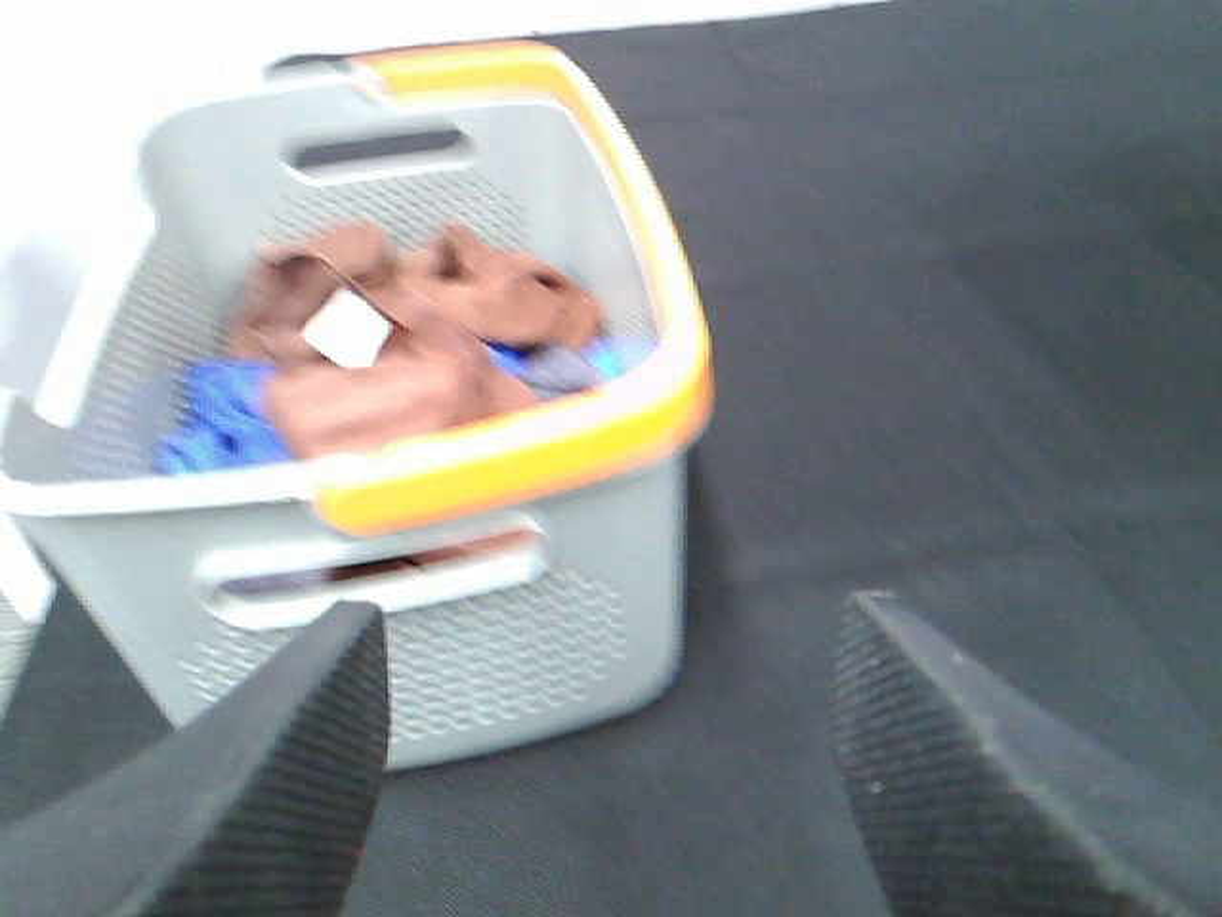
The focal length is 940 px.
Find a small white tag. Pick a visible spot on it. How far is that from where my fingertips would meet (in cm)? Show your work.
Where the fingertips would meet: at (607, 664), depth: about 12.1 cm
Small white tag: at (350, 333), depth: about 47.9 cm
Forward = object depth - fingertip depth = 47.9 - 12.1 = 35.8 cm
Right of the fingertips: about -13.0 cm
Down from the fingertips: about -7.4 cm
Total distance = sqrt(forward^2 + right^2 + down^2) = sqrt(35.8^2 + (-13.0)^2 + (-7.4)^2) = 38.8 cm
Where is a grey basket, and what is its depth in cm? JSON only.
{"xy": [548, 639], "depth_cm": 38.7}
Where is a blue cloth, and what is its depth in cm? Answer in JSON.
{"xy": [226, 430], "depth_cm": 50.6}
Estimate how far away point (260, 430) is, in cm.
49.2
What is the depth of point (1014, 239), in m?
0.741
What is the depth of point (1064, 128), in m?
0.886
